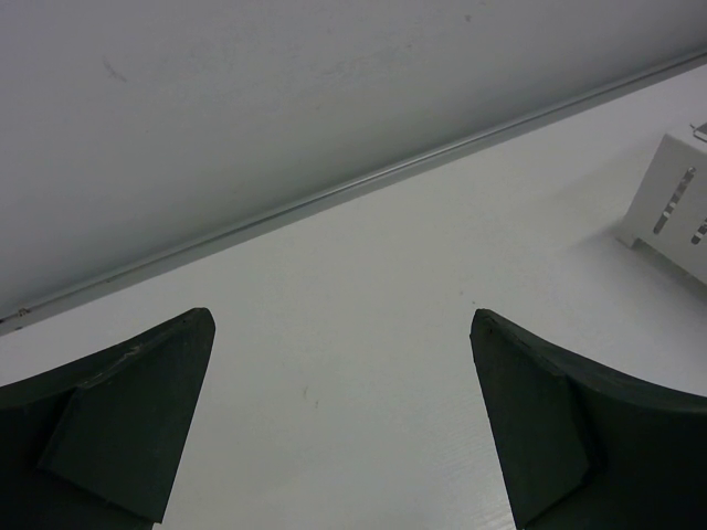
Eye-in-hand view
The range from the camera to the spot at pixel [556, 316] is 40.1 centimeters.
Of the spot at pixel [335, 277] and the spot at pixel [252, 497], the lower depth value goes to the spot at pixel [252, 497].
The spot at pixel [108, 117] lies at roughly 44.4 centimeters from the camera.
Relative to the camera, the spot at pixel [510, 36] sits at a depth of 53.9 centimeters.
